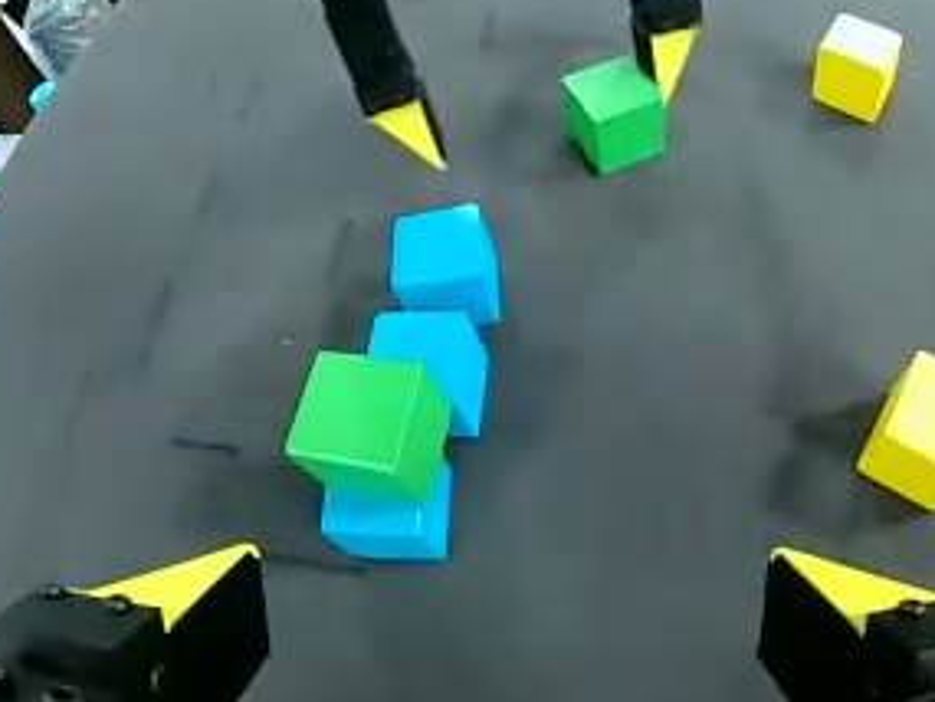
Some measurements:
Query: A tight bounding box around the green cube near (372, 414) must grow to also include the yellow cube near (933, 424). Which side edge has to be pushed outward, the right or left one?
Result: Right.
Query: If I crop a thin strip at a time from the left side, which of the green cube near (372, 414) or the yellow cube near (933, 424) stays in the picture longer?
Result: The yellow cube.
